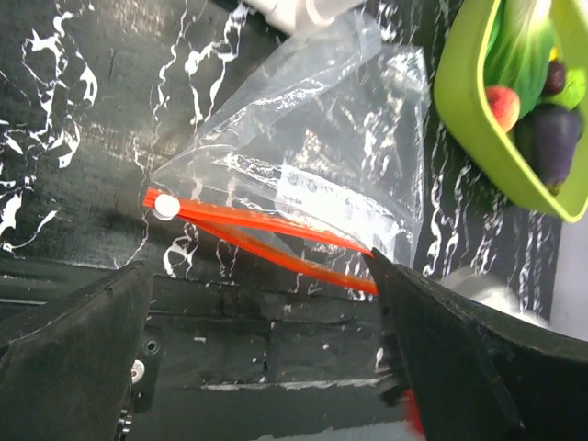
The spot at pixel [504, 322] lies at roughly 9 centimeters from the camera.
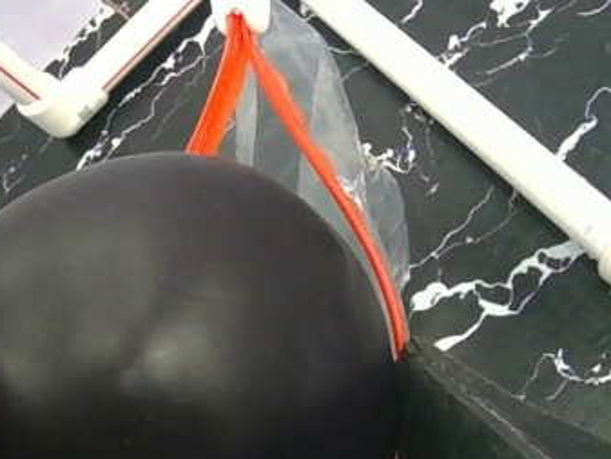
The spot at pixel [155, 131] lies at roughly 54 centimeters from the camera.
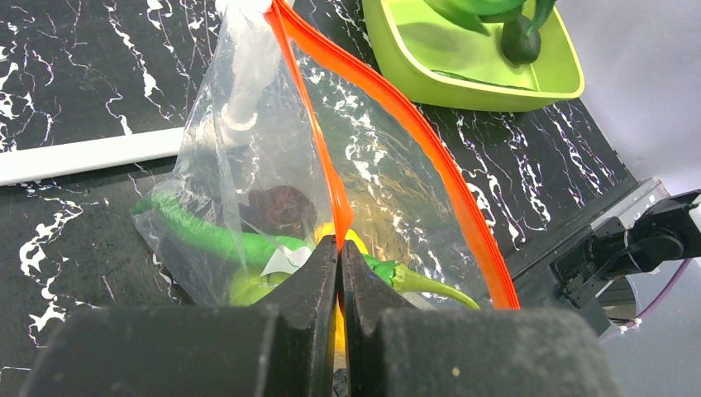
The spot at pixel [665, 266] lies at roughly 61 centimeters from the camera.
